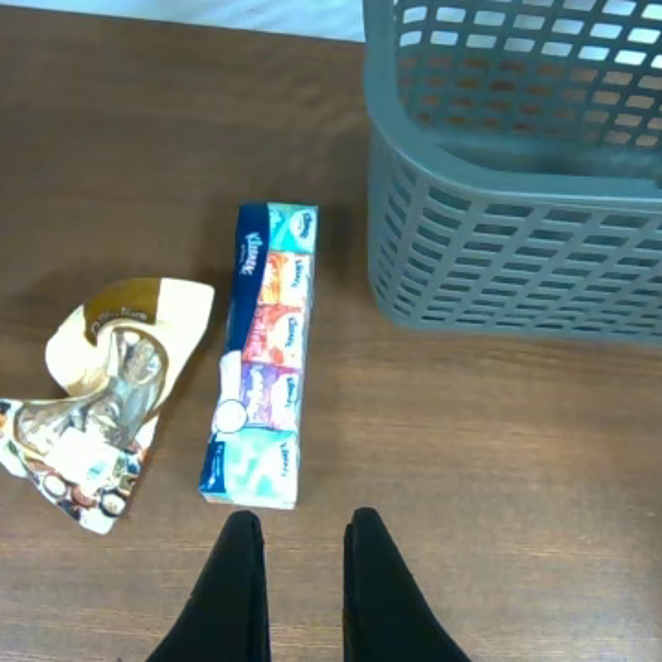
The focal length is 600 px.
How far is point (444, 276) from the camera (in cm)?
44.0
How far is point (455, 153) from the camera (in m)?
0.636
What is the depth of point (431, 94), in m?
0.605
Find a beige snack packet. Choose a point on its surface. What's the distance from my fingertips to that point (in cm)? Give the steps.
Where the fingertips would meet: pixel (330, 543), depth ≈ 9.5 cm
Beige snack packet: pixel (70, 442), depth ≈ 46.0 cm
Forward = object depth − fingertip depth = 46.0 − 9.5 = 36.5 cm
Right of the fingertips ≈ -20.4 cm
Down from the fingertips ≈ 5.1 cm
Straight-line distance = √(forward² + right² + down²) = √(36.5² + (-20.4)² + 5.1²) = 42.1 cm
